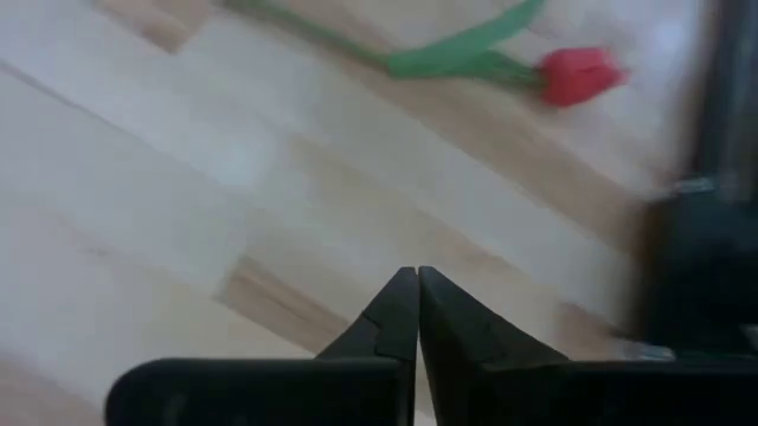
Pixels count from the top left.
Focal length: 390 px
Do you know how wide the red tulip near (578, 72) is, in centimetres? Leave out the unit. 3.0
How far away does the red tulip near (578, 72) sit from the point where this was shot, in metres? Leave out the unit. 0.219
